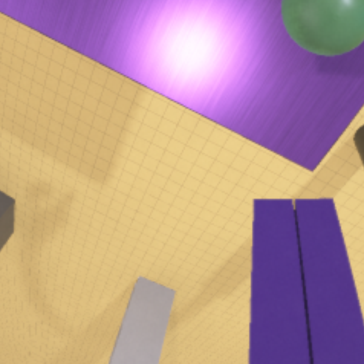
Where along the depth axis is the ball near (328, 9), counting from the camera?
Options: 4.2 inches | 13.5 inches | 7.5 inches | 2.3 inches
4.2 inches
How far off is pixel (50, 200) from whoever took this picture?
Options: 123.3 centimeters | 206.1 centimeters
123.3 centimeters
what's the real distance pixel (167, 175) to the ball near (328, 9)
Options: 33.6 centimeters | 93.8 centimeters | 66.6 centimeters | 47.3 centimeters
93.8 centimeters
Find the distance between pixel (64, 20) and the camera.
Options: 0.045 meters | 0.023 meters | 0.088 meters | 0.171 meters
0.171 meters
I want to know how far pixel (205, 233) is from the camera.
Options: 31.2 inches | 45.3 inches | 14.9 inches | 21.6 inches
45.3 inches
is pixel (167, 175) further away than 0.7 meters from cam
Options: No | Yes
Yes
